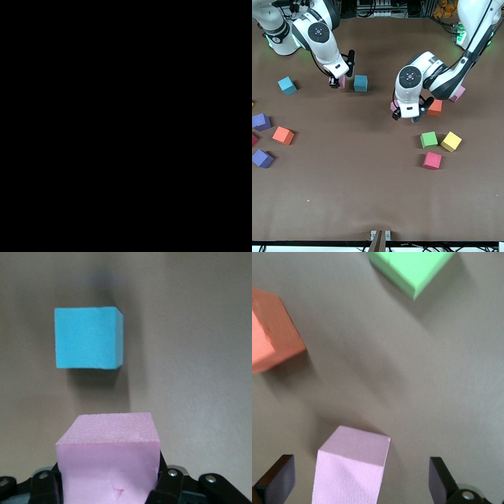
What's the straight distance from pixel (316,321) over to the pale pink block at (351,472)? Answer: 6.1 in
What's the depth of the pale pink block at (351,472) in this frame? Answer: 7.8 in
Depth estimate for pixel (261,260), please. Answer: 9.4 in
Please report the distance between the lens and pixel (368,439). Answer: 9.4 in
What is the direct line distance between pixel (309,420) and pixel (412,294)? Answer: 6.9 in
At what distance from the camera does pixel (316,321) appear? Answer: 9.6 in
